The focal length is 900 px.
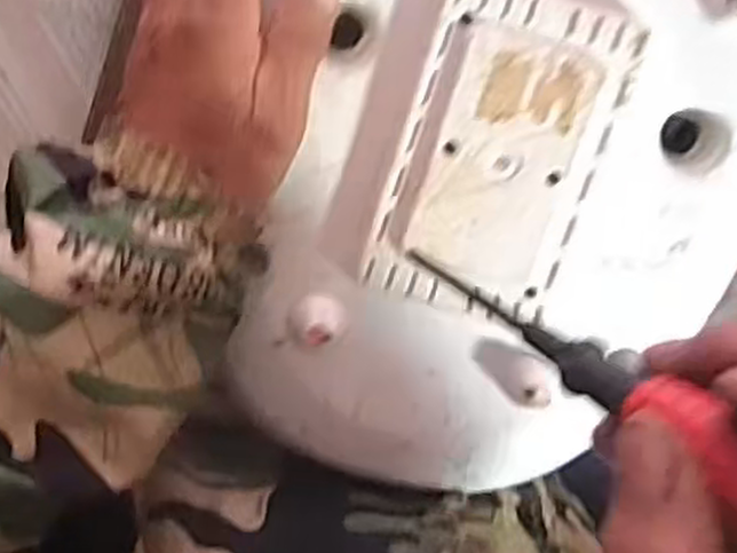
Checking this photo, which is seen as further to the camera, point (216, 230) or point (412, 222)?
point (412, 222)

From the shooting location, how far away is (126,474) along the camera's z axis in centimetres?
33.6

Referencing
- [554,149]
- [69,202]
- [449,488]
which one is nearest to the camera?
[69,202]

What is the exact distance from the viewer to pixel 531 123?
13.81 inches

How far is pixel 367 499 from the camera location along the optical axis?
0.41m

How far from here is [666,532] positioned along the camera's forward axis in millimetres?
195

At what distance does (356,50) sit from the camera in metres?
0.36

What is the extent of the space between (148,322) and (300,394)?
0.10 meters

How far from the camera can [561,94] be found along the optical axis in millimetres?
346

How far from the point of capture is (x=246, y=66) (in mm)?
318

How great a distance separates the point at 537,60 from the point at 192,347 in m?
0.17

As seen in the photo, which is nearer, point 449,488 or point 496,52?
point 496,52

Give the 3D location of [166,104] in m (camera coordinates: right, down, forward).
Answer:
(-0.074, -0.062, 0.318)

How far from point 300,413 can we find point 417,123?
0.14 meters

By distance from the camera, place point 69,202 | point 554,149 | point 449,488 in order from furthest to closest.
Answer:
point 449,488, point 554,149, point 69,202

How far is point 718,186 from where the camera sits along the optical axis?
377mm

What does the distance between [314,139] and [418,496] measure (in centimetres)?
17.9

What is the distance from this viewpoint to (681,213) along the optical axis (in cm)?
37.7

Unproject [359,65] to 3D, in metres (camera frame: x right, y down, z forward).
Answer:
(-0.004, -0.085, 0.354)

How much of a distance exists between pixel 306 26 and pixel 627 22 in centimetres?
12.4

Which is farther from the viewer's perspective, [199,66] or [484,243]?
[484,243]

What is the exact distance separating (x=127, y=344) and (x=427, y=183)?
130 millimetres

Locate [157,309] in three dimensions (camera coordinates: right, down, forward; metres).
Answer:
(-0.078, 0.012, 0.332)
